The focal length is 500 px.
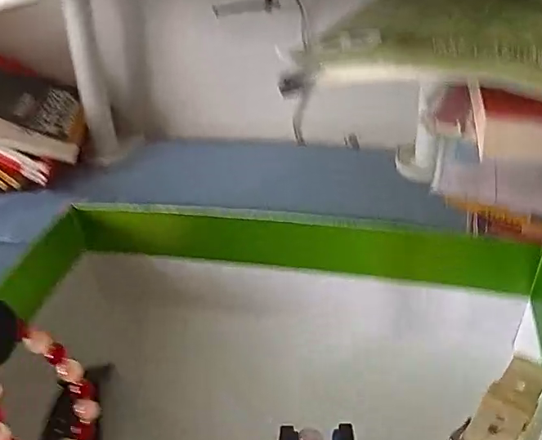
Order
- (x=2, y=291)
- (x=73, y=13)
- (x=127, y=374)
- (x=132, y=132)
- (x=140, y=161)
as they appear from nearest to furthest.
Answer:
(x=2, y=291), (x=127, y=374), (x=73, y=13), (x=140, y=161), (x=132, y=132)

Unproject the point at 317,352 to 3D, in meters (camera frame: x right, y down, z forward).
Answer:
(0.026, 0.074, 0.274)

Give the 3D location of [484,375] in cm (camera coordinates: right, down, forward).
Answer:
(11.7, 8.3, 24.9)

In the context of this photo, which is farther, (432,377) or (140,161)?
(140,161)

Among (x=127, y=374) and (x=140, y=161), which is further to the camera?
(x=140, y=161)

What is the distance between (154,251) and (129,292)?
0.133 feet

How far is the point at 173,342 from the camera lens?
28.9 cm

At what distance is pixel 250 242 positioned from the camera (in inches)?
10.82

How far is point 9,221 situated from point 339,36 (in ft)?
1.114

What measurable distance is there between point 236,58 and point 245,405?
0.392 meters

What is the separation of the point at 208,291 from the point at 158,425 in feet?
0.295

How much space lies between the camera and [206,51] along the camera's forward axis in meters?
0.532

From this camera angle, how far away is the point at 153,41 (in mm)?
540

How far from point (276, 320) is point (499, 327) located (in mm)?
131

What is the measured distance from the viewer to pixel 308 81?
270mm

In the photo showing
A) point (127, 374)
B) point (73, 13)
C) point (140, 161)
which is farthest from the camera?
point (140, 161)

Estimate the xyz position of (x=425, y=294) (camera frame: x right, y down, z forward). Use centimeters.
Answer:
(8.4, 3.9, 26.4)

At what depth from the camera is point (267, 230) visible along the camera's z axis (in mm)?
268

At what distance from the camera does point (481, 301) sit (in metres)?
0.255

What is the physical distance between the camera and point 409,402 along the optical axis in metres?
0.239

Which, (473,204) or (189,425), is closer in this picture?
(189,425)

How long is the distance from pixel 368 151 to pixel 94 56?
0.307 meters

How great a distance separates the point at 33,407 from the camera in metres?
0.233
